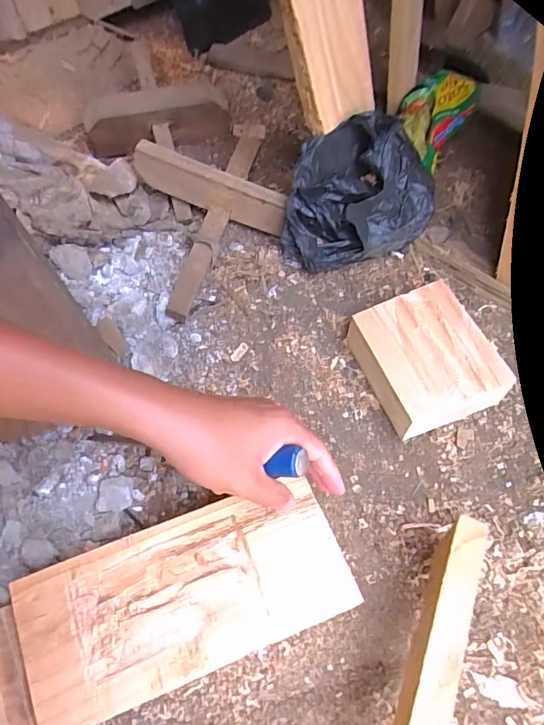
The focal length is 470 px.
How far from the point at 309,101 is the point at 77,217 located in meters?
0.27

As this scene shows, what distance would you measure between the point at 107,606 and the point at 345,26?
1.738ft

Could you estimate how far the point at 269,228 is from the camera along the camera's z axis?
1.823 feet

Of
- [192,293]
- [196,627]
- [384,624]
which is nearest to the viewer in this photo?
[196,627]

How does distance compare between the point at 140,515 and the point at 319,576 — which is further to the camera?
the point at 140,515

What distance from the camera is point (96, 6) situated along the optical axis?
2.214 feet

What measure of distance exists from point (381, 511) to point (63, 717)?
30.5cm

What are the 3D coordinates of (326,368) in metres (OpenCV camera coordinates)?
(0.058, 0.006, 0.506)

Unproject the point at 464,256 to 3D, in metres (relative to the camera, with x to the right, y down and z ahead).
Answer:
(0.228, -0.126, 0.556)

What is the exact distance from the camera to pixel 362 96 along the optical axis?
48.0 centimetres

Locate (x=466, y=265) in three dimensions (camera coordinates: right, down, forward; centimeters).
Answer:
(22.8, -11.4, 55.2)

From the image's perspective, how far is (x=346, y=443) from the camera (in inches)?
18.78

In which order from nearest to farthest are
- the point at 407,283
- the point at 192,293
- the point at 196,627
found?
1. the point at 196,627
2. the point at 192,293
3. the point at 407,283

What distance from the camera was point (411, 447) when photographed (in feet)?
1.54

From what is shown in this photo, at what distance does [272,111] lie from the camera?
2.101ft

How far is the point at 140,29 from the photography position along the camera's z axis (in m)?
0.70

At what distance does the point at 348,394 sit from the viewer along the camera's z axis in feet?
1.62

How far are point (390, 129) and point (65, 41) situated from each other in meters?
0.50

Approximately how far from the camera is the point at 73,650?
36.4 cm

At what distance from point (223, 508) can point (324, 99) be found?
0.39m

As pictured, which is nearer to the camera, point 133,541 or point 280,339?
point 133,541

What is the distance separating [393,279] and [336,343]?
0.359 feet
